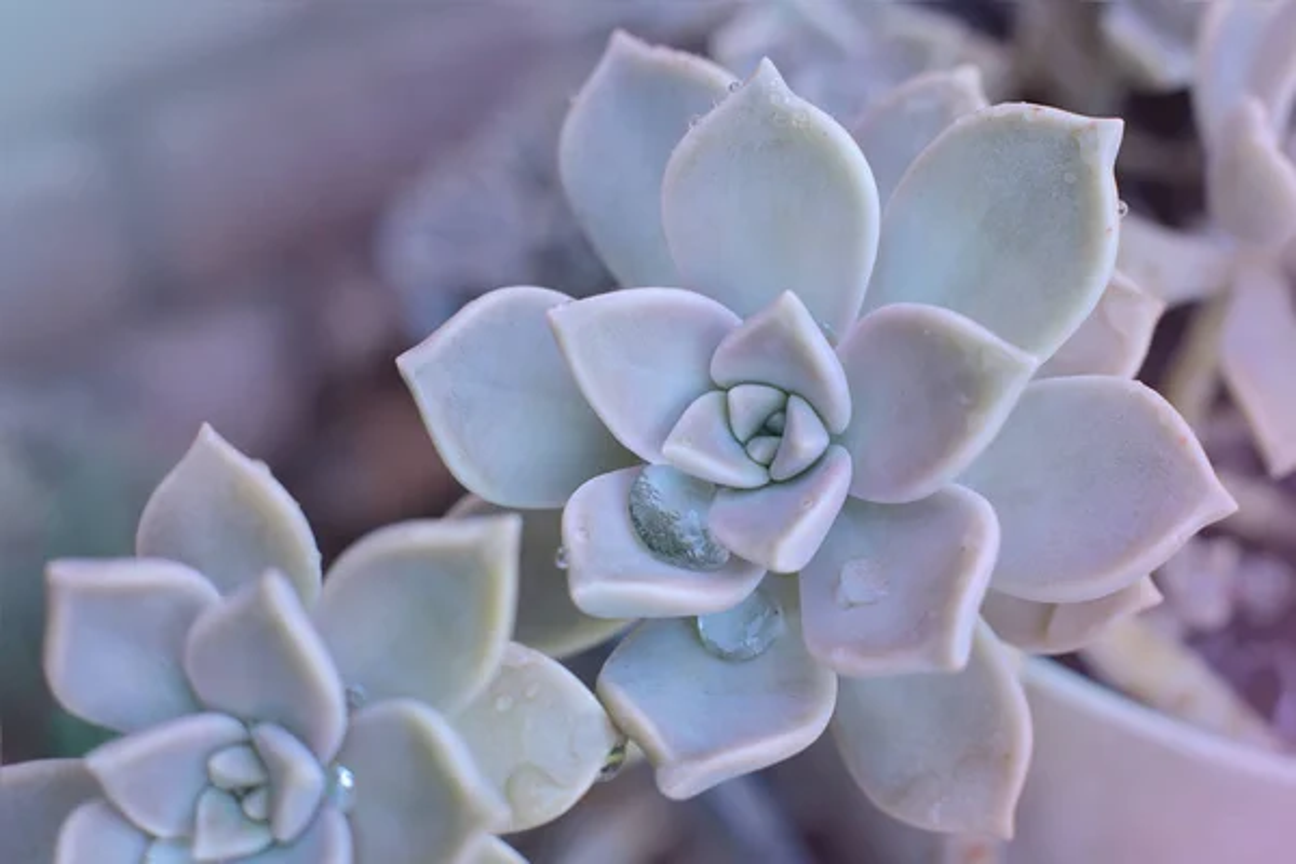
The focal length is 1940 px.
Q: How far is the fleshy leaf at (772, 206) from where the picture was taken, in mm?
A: 186 millimetres
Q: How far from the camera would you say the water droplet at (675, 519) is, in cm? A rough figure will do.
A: 18 centimetres
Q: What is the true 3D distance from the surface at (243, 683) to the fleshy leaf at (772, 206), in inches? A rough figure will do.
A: 3 inches
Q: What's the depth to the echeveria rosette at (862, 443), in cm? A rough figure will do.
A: 18 centimetres
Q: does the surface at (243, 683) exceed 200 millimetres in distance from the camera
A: no
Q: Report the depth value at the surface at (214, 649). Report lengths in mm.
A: 171 millimetres
